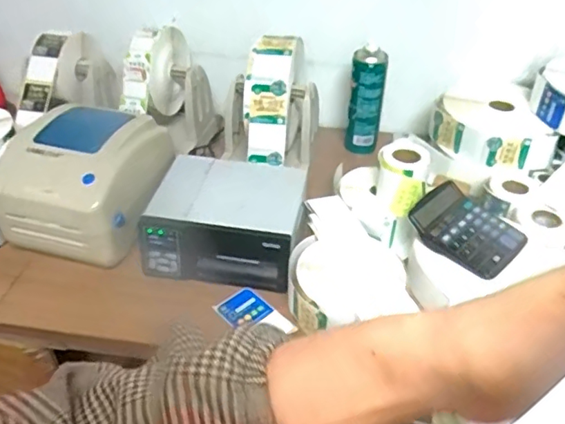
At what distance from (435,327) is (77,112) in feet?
2.715

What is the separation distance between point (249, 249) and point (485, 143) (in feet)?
1.554

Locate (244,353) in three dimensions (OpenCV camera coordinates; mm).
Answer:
(-17, 64, 246)

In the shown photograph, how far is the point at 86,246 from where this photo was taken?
785 mm

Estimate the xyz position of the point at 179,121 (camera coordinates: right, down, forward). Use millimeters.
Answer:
(-204, -180, 1079)

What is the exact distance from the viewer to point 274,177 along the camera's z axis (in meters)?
0.864

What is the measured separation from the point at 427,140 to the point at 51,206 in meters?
0.692

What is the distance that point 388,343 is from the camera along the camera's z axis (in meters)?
0.220

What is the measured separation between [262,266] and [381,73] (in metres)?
0.466

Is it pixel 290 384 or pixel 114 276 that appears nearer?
pixel 290 384

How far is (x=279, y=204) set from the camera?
2.789 feet

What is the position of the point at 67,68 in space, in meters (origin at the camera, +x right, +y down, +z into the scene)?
(-0.410, -0.273, 1.035)

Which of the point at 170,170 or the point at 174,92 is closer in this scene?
the point at 170,170

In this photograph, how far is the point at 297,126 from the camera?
1.041 metres

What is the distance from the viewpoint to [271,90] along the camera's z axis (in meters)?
0.887

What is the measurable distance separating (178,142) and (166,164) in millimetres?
239

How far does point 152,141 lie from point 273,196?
20.3 cm

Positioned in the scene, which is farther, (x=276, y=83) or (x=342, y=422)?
(x=276, y=83)

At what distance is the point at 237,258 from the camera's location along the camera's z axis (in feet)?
2.511

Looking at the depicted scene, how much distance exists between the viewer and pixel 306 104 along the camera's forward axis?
3.185 ft

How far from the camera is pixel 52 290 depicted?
0.787 metres

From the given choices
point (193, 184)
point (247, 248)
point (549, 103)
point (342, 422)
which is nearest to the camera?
point (342, 422)

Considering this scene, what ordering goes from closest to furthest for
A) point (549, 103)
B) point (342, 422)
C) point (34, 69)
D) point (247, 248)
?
point (342, 422)
point (247, 248)
point (549, 103)
point (34, 69)
